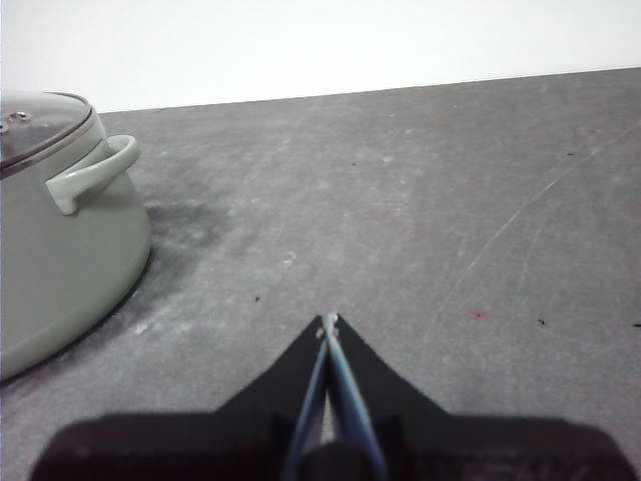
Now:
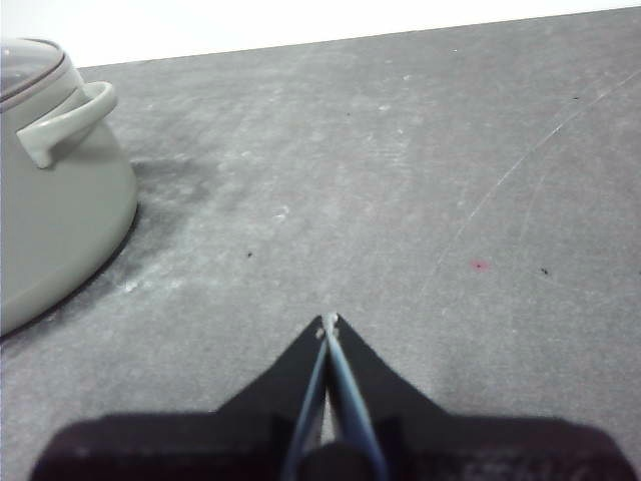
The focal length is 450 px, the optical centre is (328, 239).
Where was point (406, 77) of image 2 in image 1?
[408, 131]
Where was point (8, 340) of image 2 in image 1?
[20, 379]
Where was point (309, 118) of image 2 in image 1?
[316, 168]
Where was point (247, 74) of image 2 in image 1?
[258, 124]
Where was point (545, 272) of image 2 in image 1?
[542, 322]
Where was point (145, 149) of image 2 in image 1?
[158, 194]
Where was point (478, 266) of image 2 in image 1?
[477, 315]
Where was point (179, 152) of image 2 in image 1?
[191, 198]
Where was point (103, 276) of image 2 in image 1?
[115, 317]
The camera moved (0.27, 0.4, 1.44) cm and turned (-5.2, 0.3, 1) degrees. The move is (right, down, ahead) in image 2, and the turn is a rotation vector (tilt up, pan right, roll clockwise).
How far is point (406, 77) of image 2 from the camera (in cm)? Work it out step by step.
In image 1: (408, 131)
Lens distortion: small
With the camera's turn undone = (408, 131) rotated by (5.2, -0.3, -1) degrees = (405, 85)
Disparity in y = 85 − 77 = 8 px, too small to triangulate
Depth by eye ≈ 54.6 cm
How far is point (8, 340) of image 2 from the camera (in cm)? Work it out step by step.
In image 1: (20, 379)
Lens distortion: small
With the camera's turn undone = (20, 379) rotated by (5.2, -0.3, -1) degrees = (26, 341)
Disparity in x = 26 − 8 = 18 px
Pixels from centre = 26 − 328 = -302 px
Depth = (focal length × move right − pixels from centre × move ahead) / disparity = (450 × 0.27 − (-302) × 1.44) / 18 = (121.5 − (-434.88)) / 18 = 556.38 / 18 = 30.9 cm
